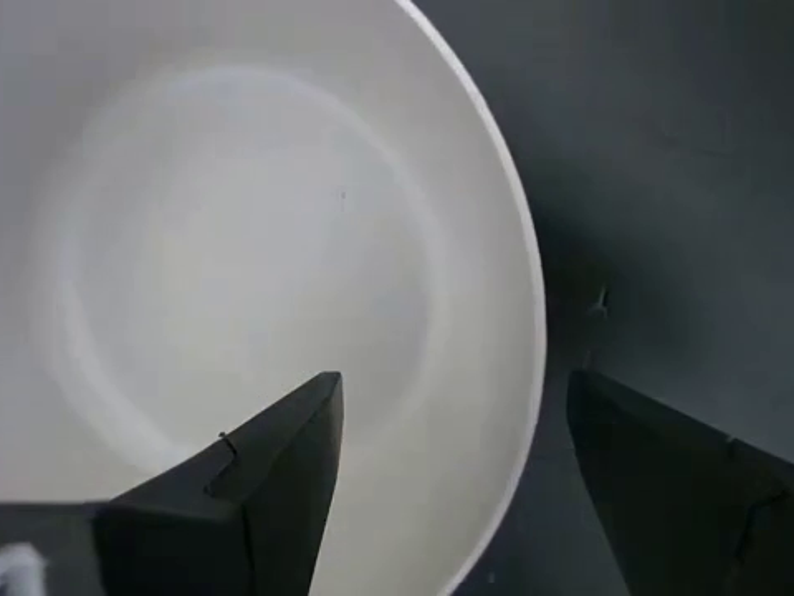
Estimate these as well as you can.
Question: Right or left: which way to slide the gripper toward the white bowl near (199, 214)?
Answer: My answer: left.

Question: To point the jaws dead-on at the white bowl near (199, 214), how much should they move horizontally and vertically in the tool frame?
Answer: Move the gripper 6.9 cm to the left and 2.5 cm up.

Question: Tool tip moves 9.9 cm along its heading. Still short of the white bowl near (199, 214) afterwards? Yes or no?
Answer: no

